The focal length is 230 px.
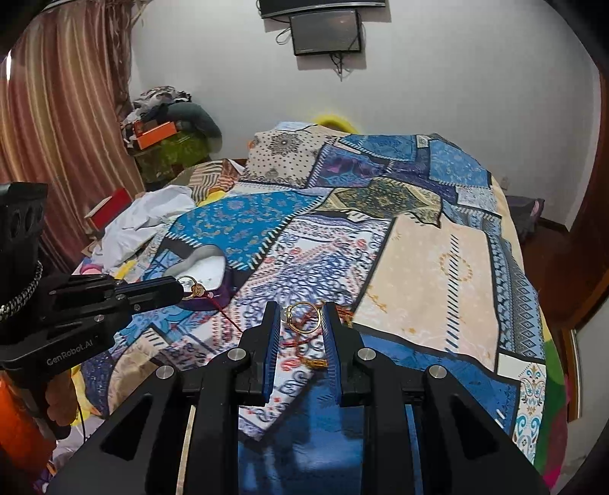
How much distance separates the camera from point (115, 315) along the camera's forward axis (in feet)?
0.355

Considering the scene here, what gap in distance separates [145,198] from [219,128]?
1.033 m

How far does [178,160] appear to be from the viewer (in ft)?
4.703

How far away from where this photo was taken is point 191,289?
6.88 inches

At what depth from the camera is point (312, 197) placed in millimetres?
501

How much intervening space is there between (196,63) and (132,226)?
4.653 feet

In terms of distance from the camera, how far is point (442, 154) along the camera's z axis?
0.585 metres

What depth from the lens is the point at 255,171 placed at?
665mm

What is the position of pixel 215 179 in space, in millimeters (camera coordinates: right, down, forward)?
(-391, -345, 1042)

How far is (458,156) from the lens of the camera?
0.559 m

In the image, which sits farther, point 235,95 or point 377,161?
point 235,95

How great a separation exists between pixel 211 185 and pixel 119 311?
1.039 metres

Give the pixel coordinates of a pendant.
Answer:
(197,289)

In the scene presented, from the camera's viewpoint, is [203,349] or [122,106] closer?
[203,349]

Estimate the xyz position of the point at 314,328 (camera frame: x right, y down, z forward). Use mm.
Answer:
(16, 69, 206)

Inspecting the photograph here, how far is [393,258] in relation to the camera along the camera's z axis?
0.265 meters

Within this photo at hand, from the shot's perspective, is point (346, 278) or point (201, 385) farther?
point (346, 278)

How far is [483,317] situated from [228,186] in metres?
1.051
